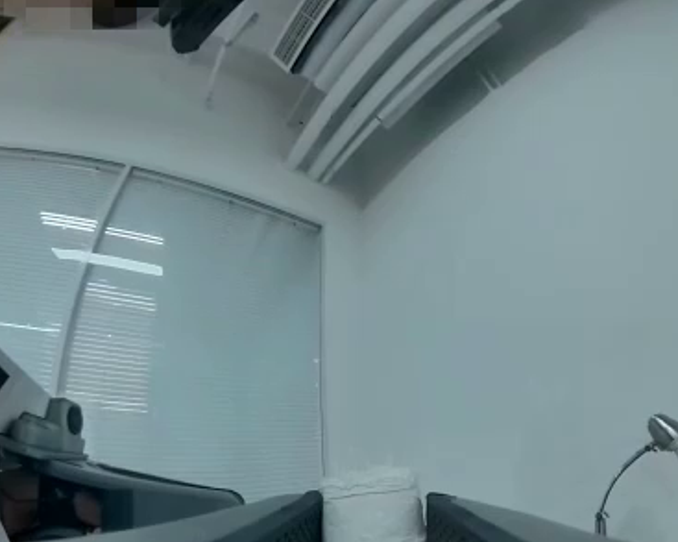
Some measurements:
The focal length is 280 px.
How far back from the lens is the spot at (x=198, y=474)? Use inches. The camera is 31.5 inches from the spot at (x=198, y=474).
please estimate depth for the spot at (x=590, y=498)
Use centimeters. It's about 40.3 centimeters away.
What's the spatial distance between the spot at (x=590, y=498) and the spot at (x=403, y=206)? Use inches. Just about 64.5 inches.
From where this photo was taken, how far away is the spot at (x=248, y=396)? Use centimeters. Roughly 106.1 centimeters.
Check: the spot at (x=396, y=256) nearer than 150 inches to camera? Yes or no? yes
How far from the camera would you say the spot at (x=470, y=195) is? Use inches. Somewhere near 49.4 inches.
